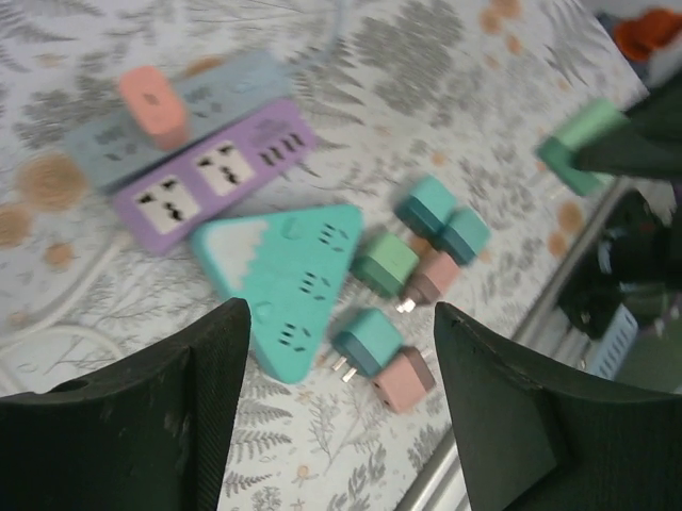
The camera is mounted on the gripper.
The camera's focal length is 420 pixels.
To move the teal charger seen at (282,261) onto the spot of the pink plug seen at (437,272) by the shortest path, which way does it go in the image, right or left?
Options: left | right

right

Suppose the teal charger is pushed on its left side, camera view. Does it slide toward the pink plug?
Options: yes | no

yes

